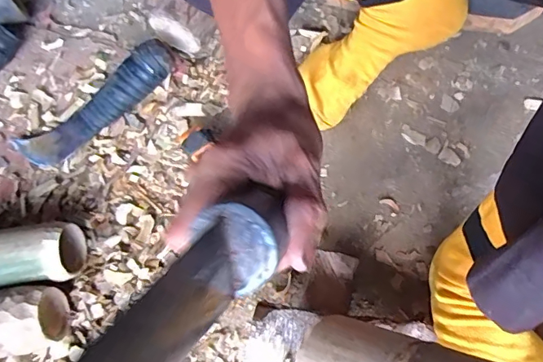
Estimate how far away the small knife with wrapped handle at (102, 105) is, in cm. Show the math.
Endpoints: (26, 159), (171, 50)
True size ≈ 21.1 cm
Apparent size = √((171 - 26)² + (159 - 50)²) = 181 px
Focal length ≈ 470 px
Distance from the camera = focal length · true size / apparent size = 470 · 21.1 / 181 = 54.8 cm
